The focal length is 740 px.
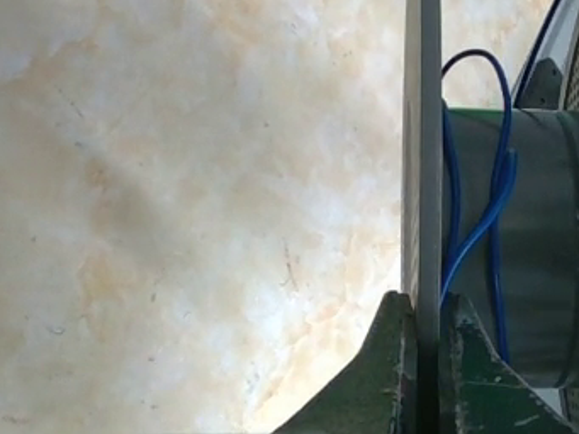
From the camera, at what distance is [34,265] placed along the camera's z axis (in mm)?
338

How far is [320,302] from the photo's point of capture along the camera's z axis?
0.437 metres

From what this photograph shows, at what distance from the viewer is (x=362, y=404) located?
3.45 inches

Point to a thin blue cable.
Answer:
(503, 190)

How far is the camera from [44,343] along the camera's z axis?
337 mm

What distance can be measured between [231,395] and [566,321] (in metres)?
0.258

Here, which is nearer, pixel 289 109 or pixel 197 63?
pixel 197 63

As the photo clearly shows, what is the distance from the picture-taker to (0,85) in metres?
0.339

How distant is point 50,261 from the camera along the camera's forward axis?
343 mm

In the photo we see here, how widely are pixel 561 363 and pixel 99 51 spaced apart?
27.9 centimetres

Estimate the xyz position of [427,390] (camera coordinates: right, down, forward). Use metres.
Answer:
(0.019, 0.024, 0.099)

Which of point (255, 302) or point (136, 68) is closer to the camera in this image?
point (136, 68)

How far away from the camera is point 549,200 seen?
0.529 feet

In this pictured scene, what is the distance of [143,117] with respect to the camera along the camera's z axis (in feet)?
1.247

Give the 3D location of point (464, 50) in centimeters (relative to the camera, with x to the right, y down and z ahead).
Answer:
(13.7, -13.1, 56.1)

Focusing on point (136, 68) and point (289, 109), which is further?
point (289, 109)

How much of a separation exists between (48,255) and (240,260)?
100 millimetres

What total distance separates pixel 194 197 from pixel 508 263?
0.252 meters
